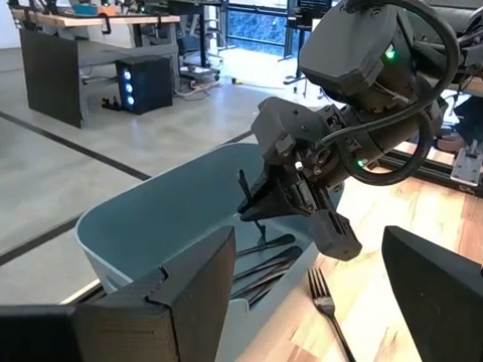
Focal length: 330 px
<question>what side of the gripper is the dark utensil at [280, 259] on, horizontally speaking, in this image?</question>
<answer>left</answer>
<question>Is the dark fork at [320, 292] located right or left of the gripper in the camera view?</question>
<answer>right</answer>
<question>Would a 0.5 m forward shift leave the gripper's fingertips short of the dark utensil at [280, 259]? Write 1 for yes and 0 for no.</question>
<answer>0</answer>
